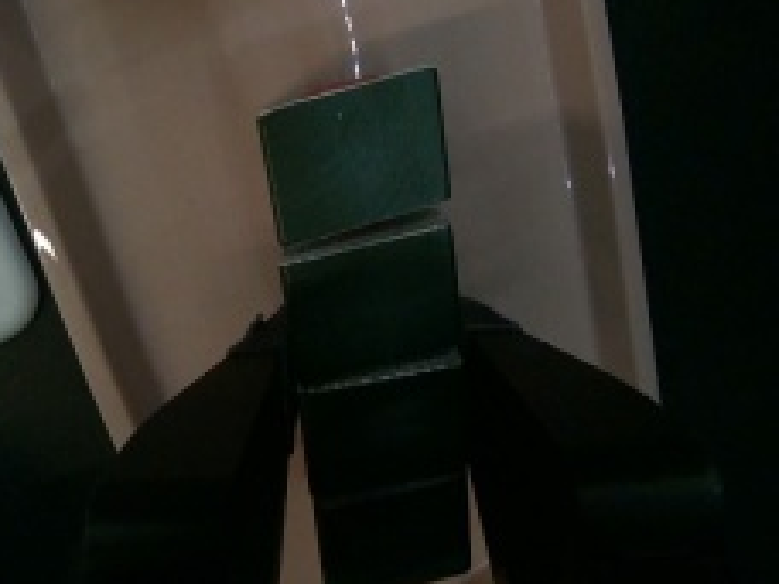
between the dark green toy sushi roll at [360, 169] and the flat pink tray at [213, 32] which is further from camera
The flat pink tray

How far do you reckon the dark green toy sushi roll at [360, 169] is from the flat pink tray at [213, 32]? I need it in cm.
6cm

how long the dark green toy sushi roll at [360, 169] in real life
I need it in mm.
36mm

